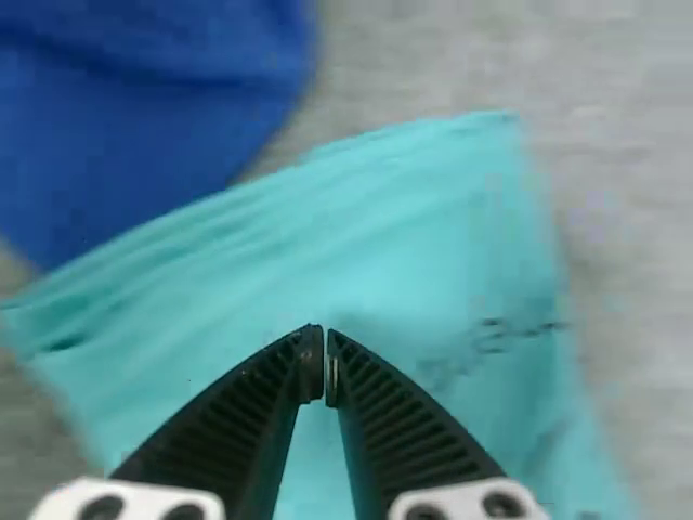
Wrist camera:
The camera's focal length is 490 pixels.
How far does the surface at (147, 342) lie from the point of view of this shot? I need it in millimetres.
146

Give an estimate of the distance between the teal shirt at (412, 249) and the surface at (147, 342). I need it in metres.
0.086

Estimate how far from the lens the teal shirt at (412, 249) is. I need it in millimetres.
159

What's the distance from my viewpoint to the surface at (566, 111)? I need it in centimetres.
17.9

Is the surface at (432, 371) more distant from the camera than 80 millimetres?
yes

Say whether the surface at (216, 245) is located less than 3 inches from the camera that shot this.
no

